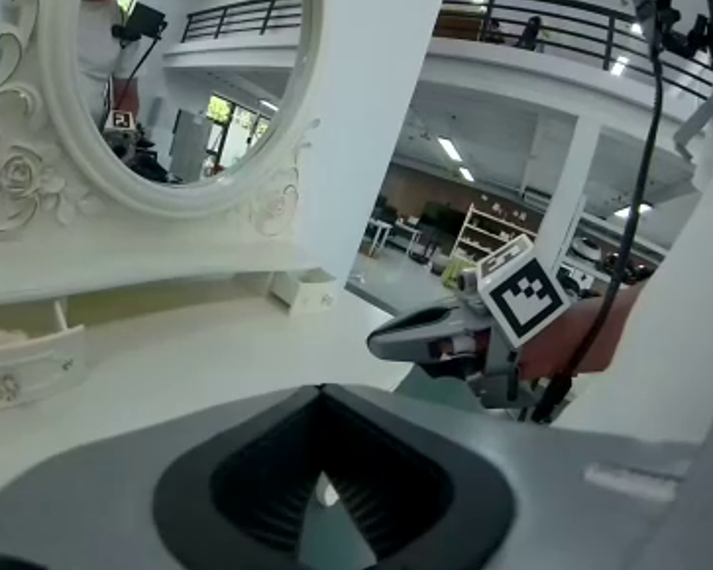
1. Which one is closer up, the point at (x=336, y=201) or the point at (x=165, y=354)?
point at (x=165, y=354)
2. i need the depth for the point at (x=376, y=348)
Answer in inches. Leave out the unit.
12.3
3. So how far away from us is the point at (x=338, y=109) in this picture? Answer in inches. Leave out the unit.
28.2
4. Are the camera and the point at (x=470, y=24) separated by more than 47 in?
yes
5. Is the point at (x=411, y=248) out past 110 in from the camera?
yes
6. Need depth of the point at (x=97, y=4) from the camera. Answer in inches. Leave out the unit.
7.7
